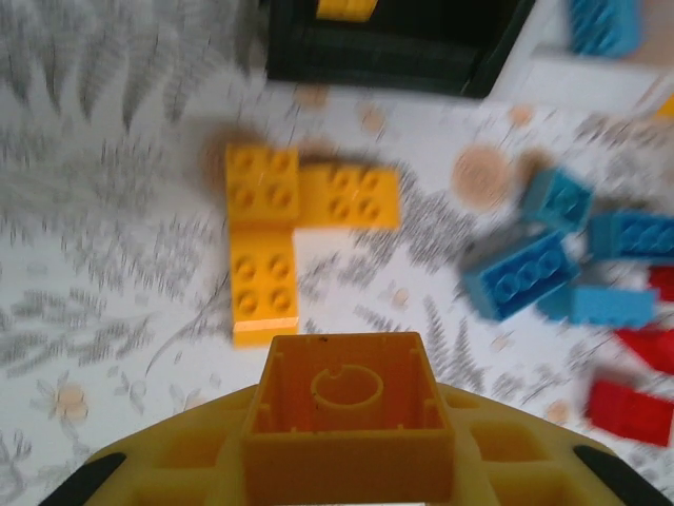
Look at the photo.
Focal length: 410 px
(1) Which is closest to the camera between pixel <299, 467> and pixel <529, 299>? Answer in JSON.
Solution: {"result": "pixel <299, 467>"}
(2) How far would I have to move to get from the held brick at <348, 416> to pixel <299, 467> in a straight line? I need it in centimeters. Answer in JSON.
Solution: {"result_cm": 1.9}
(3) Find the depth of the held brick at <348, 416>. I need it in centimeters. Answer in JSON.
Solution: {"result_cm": 8.4}
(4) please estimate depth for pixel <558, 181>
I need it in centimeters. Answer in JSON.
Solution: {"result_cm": 24.9}
